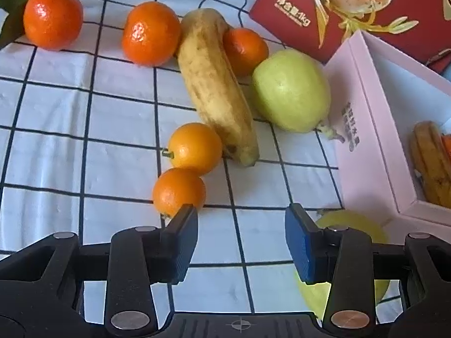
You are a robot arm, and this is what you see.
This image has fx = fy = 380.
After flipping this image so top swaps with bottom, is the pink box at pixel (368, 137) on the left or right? right
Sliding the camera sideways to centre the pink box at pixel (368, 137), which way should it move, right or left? right
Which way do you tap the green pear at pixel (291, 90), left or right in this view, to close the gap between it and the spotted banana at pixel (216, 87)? left
